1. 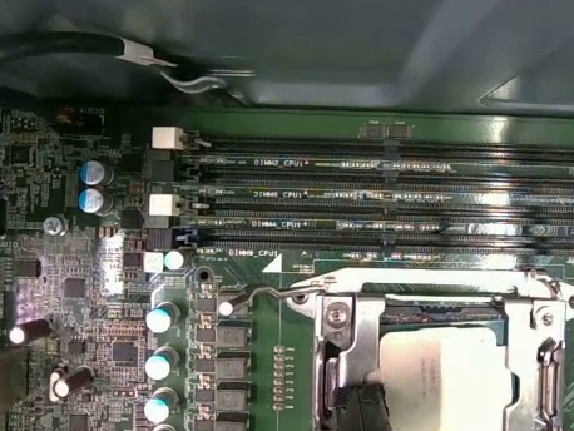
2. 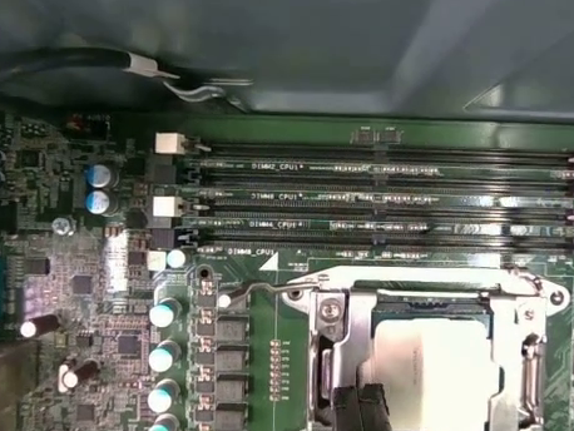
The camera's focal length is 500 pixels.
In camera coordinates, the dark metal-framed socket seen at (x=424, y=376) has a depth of 17 centimeters.
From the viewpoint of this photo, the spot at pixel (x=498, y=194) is 17 centimeters away.
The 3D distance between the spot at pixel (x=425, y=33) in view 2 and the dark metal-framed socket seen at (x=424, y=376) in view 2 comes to 12 centimeters.
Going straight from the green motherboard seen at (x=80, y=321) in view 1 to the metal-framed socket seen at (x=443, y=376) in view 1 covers 12 centimeters.
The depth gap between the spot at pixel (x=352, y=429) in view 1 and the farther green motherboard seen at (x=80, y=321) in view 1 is 5 centimeters.
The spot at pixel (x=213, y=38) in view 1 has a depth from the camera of 12 centimeters.
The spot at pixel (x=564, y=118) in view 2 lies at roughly 17 centimeters from the camera.
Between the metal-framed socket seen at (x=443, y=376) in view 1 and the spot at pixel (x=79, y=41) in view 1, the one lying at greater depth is the metal-framed socket seen at (x=443, y=376) in view 1.
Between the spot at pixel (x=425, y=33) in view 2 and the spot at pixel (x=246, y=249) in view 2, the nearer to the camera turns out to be the spot at pixel (x=425, y=33) in view 2.
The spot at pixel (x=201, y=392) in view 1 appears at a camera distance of 17 centimeters.
